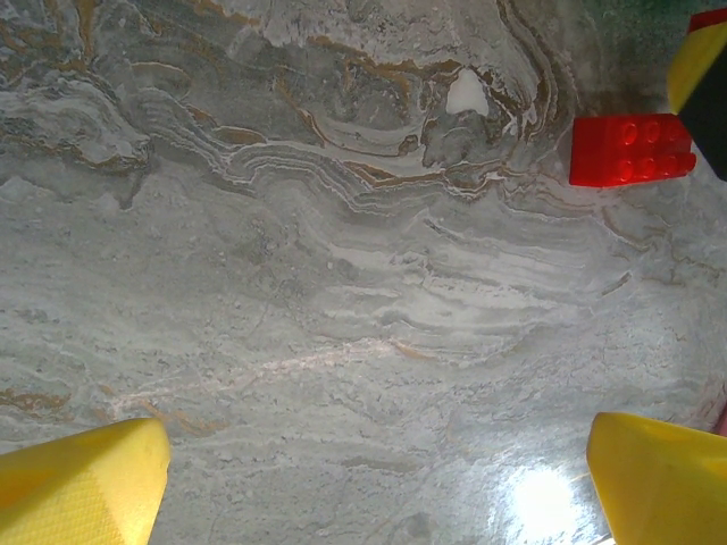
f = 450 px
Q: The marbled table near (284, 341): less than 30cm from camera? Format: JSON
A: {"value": true}
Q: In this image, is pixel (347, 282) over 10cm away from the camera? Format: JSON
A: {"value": true}
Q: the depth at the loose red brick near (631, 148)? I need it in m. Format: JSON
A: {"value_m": 0.200}
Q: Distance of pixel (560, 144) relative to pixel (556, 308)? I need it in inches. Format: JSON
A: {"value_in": 3.3}
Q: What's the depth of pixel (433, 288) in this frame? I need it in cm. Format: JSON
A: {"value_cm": 19.9}
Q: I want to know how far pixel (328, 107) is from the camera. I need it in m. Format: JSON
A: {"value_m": 0.159}
